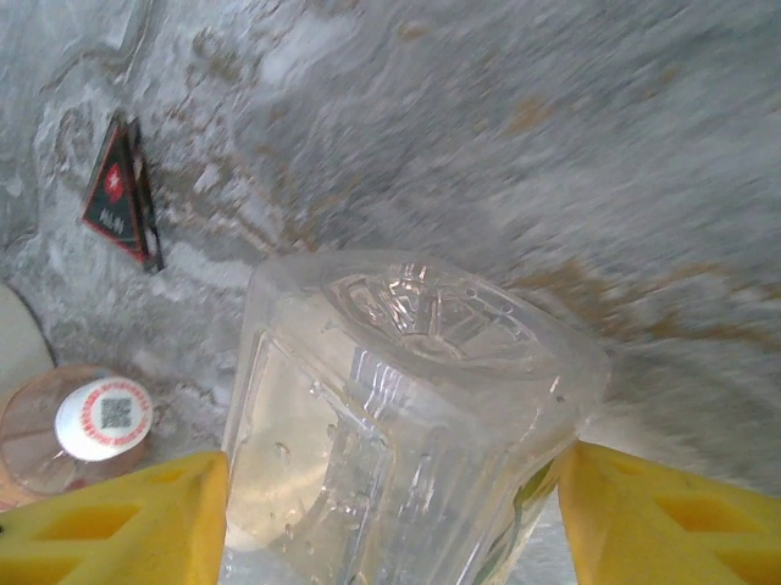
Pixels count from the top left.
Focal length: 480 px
Does the small red-and-black triangle near (117, 210) lie on the left-hand or right-hand side of the gripper? -> Left.
Is the small red-and-black triangle near (117, 210) still farther away than 30 centimetres along the line the tool tip is pointing? -> Nope.
